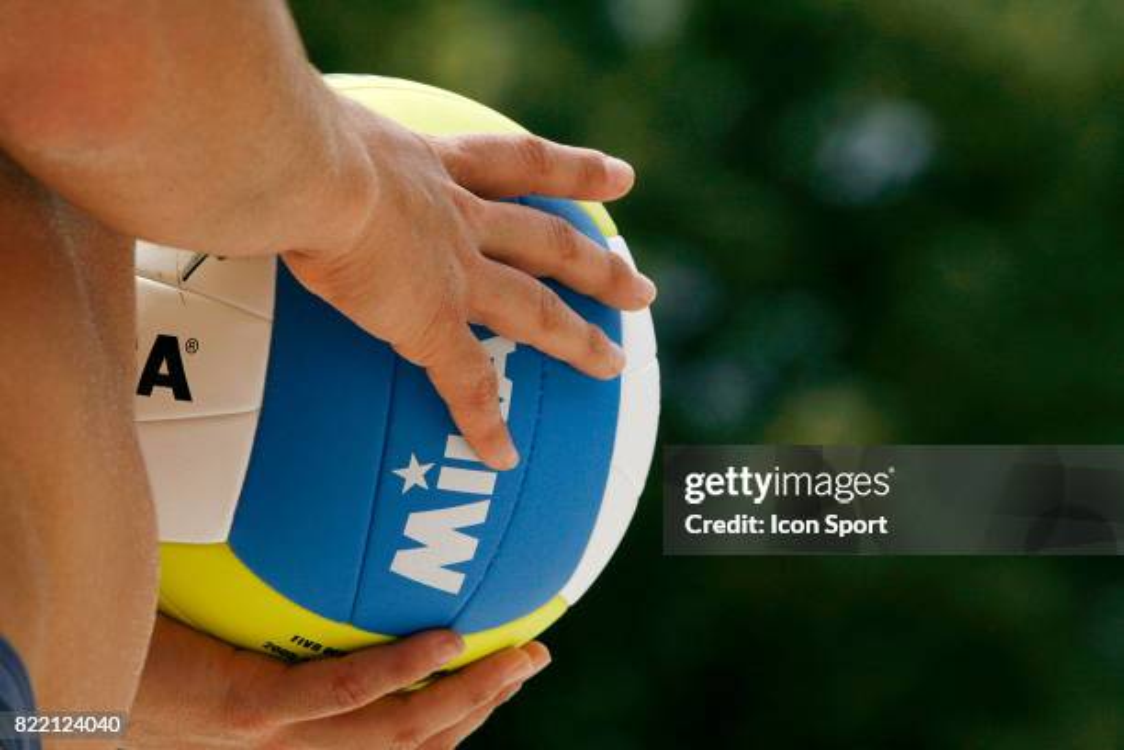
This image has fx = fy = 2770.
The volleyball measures 0.201 meters across.
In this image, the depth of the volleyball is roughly 0.968 meters.
